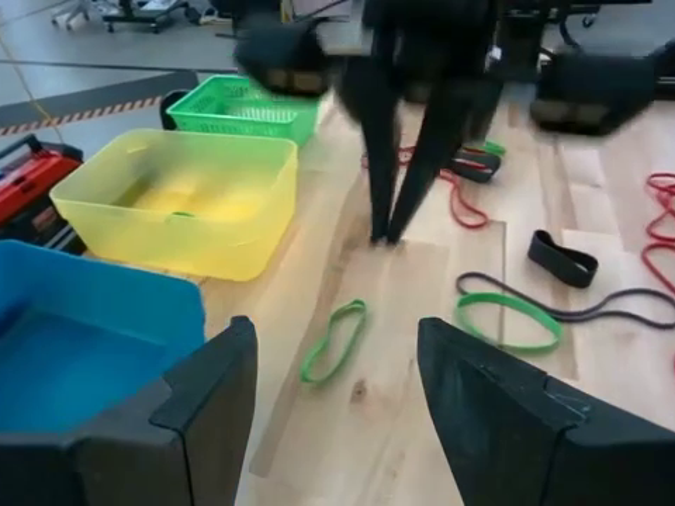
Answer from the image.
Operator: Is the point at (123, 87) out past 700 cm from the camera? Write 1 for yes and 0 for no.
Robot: 0
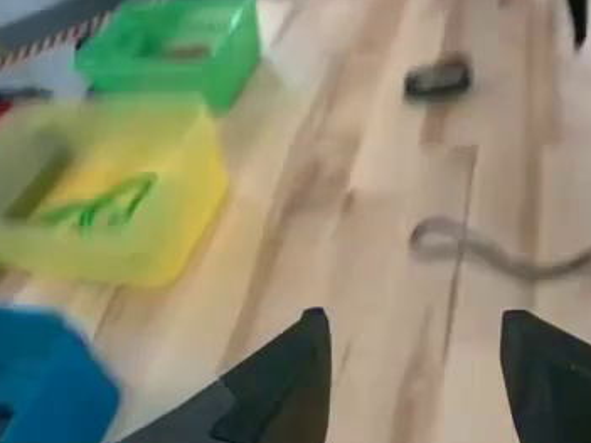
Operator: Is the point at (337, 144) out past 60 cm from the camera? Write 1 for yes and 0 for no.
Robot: 0
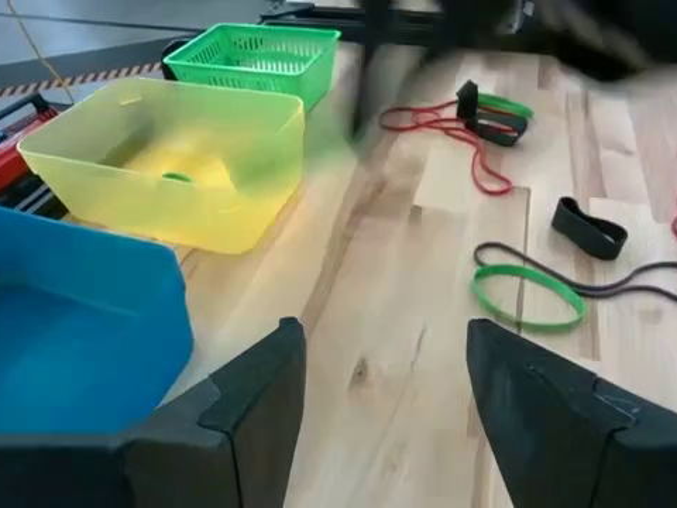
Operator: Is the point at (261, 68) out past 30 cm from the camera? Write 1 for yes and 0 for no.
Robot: 1
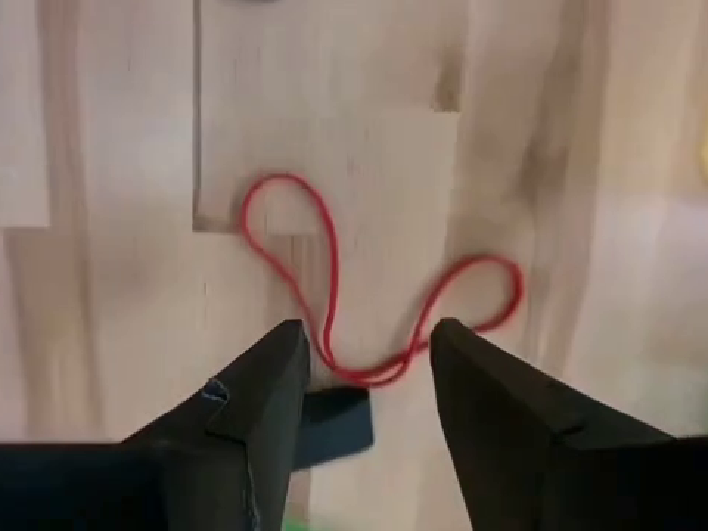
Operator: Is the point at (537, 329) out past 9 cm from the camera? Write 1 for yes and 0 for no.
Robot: 1
